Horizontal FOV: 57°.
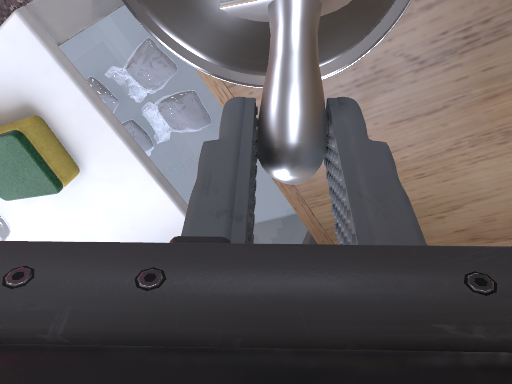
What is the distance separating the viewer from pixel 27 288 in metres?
0.07

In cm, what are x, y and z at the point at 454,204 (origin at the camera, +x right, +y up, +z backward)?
(16.8, -1.1, -39.7)

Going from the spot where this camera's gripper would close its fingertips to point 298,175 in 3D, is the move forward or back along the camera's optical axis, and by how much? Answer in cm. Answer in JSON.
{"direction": "back", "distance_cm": 1.8}

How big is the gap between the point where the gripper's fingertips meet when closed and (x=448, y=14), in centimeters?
20.4

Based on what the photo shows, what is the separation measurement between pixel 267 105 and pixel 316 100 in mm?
15

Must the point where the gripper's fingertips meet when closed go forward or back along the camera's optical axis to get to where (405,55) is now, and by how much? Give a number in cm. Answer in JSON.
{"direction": "forward", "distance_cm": 17.1}

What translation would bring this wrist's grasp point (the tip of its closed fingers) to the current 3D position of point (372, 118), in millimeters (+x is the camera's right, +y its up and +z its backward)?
(81, 35, -213)

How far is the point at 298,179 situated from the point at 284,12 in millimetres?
53

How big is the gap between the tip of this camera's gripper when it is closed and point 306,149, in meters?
0.02

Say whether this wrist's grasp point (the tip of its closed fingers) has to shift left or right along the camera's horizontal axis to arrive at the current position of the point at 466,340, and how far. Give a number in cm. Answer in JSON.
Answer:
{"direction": "right", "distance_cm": 1.6}

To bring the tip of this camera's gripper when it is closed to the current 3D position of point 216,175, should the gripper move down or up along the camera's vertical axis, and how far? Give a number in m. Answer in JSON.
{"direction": "down", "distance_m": 0.020}

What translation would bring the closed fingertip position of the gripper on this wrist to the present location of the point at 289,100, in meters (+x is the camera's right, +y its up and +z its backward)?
(-0.002, 0.004, 0.020)

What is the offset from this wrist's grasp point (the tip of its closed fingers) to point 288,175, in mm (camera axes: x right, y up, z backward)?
(-2, -19, 19)

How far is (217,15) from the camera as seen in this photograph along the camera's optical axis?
31.4 centimetres

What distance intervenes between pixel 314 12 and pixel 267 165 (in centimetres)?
5.2

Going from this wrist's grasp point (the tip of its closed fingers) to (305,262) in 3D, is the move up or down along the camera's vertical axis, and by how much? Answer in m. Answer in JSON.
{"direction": "down", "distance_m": 0.035}

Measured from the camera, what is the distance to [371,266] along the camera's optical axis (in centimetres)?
7.4

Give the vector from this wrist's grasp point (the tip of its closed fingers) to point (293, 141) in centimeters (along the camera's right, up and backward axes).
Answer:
(-0.1, -0.9, 2.2)

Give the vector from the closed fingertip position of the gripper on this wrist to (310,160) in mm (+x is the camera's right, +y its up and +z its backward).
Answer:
(5, -14, 20)

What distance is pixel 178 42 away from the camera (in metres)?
0.29
